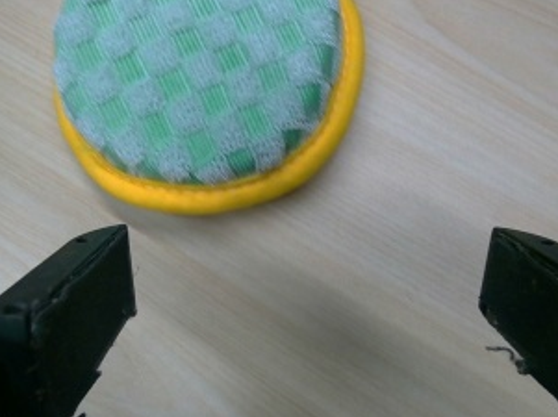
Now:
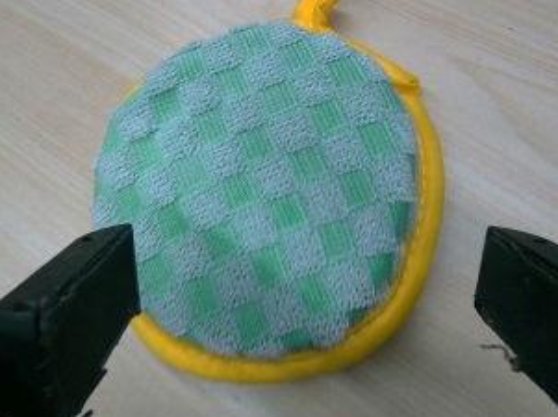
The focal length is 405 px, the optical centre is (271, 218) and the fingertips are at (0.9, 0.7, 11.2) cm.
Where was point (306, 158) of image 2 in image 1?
[247, 16]
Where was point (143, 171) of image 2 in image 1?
[101, 29]
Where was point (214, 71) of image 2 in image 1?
out of view
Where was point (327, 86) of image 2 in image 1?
out of view
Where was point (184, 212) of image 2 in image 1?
[139, 61]
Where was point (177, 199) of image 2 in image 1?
[132, 51]
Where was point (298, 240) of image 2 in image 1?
[240, 79]
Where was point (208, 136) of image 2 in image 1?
out of view
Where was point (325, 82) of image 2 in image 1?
out of view
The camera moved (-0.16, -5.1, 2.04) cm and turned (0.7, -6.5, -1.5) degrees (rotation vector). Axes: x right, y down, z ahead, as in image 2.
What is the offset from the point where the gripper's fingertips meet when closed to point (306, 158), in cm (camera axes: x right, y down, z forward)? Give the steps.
In image 1: (247, 16)
Lens distortion: small
With the camera's turn undone = (247, 16) rotated by (-0.7, 6.5, 1.5) degrees = (298, 22)
Shift in y = 22 - 158 = -136 px
Pixels from centre = 22 - 218 = -196 px
Depth = (focal length × move down - pixels from centre × move ahead) / shift = (405 × (-5.1) - (-196) × 2.04) / (-136) = (-2065.5 - (-399.84)) / (-136) = -1665.66 / (-136) = 12.2 cm
Right of the camera = (x - centre x) × depth / focal length = (306 - 271) × 12.2 / 405 = 1.1 cm
Down from the camera = (y - centre y) × depth / focal length = (158 - 218) × 12.2 / 405 = -1.8 cm
Offset = (right, down, depth) - fingertips = (1.1, -1.8, 12.2) - (0.9, 0.7, 11.2) = (0.2, -2.5, 1.0) cm
Is that point where the fingertips would close? no
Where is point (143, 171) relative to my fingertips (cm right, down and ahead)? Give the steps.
In image 1: (101, 29)
Lens distortion: small
With the camera's turn undone = (101, 29) rotated by (-0.7, 6.5, 1.5) degrees = (158, 39)
Shift in y = 39 - 171 = -132 px
Pixels from centre = 39 - 218 = -179 px
Depth = (focal length × move down - pixels from centre × move ahead) / shift = (405 × (-5.1) - (-179) × 2.04) / (-132) = (-2065.5 - (-365.16)) / (-132) = -1700.34 / (-132) = 12.9 cm
Right of the camera = (x - centre x) × depth / focal length = (143 - 271) × 12.9 / 405 = -4.1 cm
Down from the camera = (y - centre y) × depth / focal length = (171 - 218) × 12.9 / 405 = -1.5 cm
Offset = (right, down, depth) - fingertips = (-4.1, -1.5, 12.9) - (0.9, 0.7, 11.2) = (-5.0, -2.2, 1.7) cm
Is that point where the fingertips would close? no
